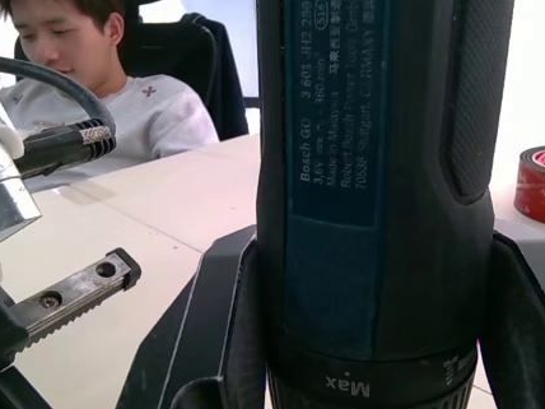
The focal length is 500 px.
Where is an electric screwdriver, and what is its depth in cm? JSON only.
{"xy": [387, 13], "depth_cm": 5.9}
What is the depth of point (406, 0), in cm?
5.8
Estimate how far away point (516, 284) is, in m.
0.07
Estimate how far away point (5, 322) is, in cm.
12.3
